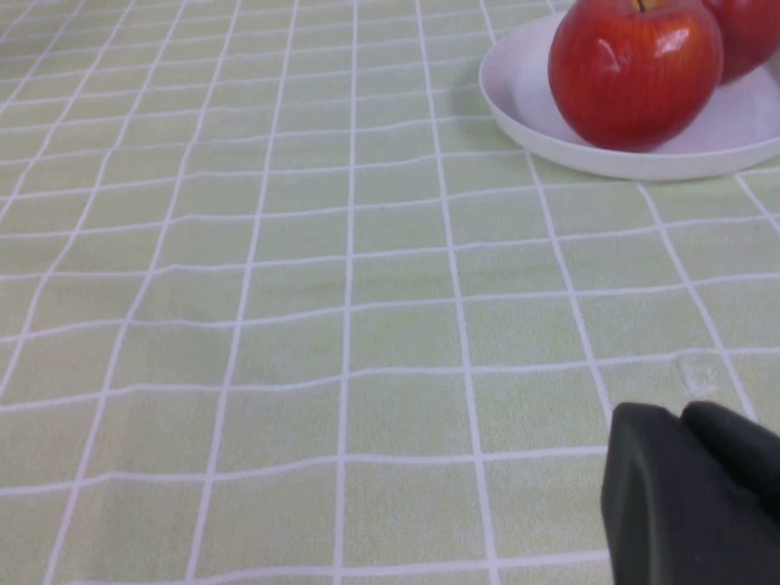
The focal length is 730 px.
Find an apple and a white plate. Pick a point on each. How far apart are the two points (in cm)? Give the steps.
Apple: pixel (635, 66), depth ≈ 33.3 cm
White plate: pixel (733, 137), depth ≈ 37.6 cm
Offset in the image plane ≈ 6.7 cm
Depth offset = 37.6 - 33.3 = 4.3 cm
Total distance = √(offset in the image plane² + depth offset²) = √(6.7² + 4.3²) = 8.0 cm
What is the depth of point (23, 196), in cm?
40.3
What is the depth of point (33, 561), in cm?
23.9
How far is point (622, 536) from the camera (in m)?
0.104
